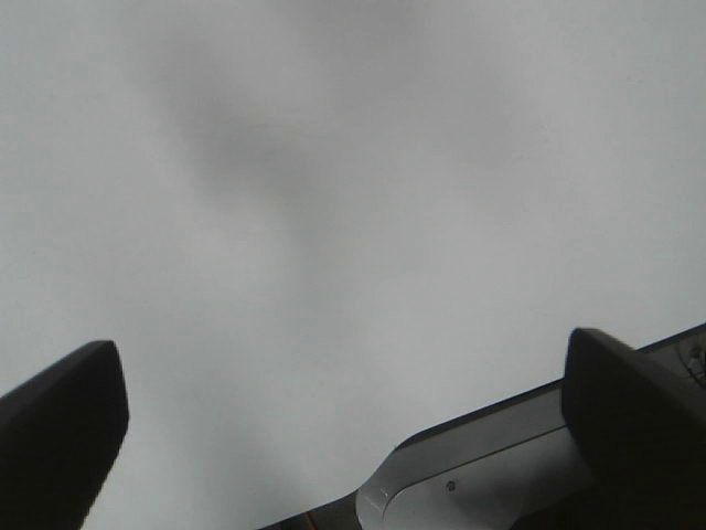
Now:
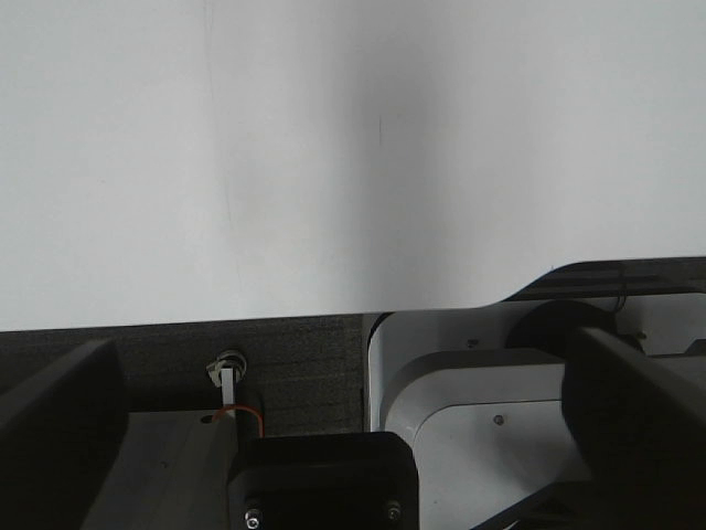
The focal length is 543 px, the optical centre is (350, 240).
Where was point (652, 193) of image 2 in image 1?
[451, 356]
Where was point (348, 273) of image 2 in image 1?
[216, 510]
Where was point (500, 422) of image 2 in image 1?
[452, 488]
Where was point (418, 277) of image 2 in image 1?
[278, 492]
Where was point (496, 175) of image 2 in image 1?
[310, 389]
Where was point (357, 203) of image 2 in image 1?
[199, 455]
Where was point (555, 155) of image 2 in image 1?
[353, 356]
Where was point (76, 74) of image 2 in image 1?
out of view
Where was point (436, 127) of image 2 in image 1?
[240, 372]
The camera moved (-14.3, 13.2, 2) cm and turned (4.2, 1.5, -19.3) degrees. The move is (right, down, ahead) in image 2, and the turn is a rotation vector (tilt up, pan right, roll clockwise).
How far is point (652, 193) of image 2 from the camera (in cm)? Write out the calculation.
Same point in image 1: (451, 356)
Lens distortion: small
With the camera's turn undone = (451, 356) rotated by (-4.2, -1.5, 19.3) degrees = (387, 422)
Shift in x = 387 - 652 = -265 px
Pixels from centre = 387 - 350 = 37 px
Depth = (focal length * move right - pixels from centre * move ahead) / shift = (543 * (-14.3) - 37 * 2) / (-265) = (-7764.9 - 74) / (-265) = -7838.9 / (-265) = 29.6 cm
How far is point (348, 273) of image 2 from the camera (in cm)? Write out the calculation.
Same point in image 1: (216, 510)
Lens distortion: small
With the camera's turn undone = (216, 510) rotated by (-4.2, -1.5, 19.3) degrees = (103, 498)
Shift in x = 103 - 348 = -245 px
Pixels from centre = 103 - 350 = -247 px
Depth = (focal length * move right - pixels from centre * move ahead) / shift = (543 * (-14.3) - (-247) * 2) / (-245) = (-7764.9 - (-494)) / (-245) = -7270.9 / (-245) = 29.7 cm
